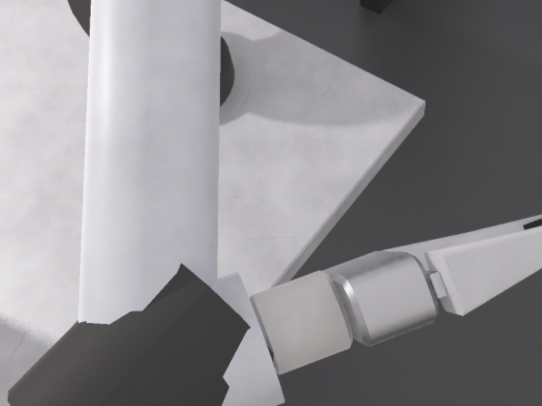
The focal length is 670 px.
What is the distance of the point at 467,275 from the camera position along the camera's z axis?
0.35m

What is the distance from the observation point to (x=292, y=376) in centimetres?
121.4

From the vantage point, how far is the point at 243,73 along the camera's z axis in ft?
2.57

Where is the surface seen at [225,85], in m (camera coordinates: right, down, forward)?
(-0.052, -0.133, 0.749)

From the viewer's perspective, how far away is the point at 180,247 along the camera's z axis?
0.36m

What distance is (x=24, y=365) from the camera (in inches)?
25.43

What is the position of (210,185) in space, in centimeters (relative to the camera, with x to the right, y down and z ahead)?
(-3.5, -1.0, 38.4)

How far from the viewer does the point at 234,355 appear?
0.35 metres

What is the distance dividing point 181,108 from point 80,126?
44.6 centimetres

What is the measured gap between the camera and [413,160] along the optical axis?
4.576ft

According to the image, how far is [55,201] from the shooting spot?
73.3 centimetres

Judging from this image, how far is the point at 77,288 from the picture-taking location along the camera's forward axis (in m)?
0.68

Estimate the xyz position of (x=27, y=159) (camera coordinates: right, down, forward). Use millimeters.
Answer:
(-284, -51, 767)
